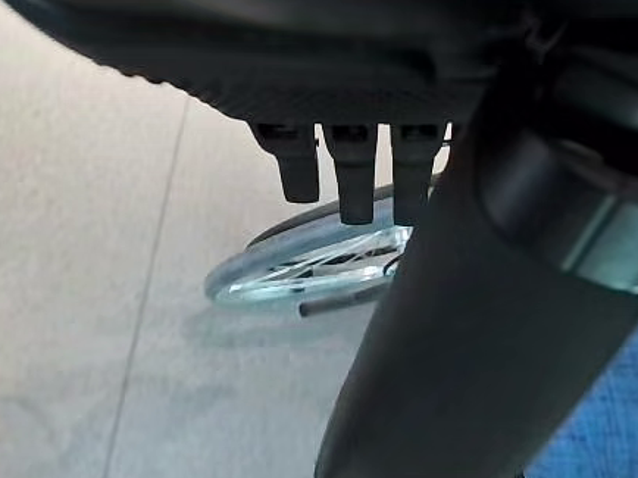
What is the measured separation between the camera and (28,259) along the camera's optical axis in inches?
23.99

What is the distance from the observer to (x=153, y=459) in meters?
0.587

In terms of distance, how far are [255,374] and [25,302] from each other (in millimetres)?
292

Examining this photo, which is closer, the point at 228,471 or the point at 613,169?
the point at 613,169

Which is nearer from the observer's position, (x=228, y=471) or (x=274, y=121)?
(x=274, y=121)

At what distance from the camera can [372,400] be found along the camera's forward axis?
79 millimetres

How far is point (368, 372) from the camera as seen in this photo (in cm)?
8.0

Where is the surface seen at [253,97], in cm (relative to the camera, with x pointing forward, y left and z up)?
(7.4, 1.0, 2.2)

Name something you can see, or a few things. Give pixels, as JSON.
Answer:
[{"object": "wheel", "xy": [309, 266]}]

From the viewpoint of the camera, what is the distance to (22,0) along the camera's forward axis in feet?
0.201

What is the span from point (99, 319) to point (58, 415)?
119 mm

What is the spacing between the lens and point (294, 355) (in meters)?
0.682

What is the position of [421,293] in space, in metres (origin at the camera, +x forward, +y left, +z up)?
(0.067, -0.016, -0.008)

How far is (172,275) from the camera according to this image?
65.8 cm

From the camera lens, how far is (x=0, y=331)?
0.580m

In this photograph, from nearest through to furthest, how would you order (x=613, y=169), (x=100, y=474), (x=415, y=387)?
(x=613, y=169)
(x=415, y=387)
(x=100, y=474)

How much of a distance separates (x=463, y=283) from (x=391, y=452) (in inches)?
1.47

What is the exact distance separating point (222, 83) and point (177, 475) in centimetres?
63.8
